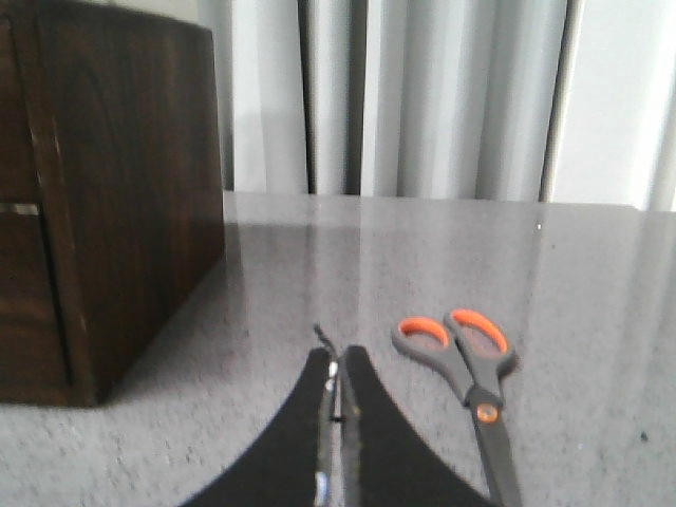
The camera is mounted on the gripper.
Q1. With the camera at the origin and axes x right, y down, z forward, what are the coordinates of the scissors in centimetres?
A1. [8.1, 7.7, 32.1]

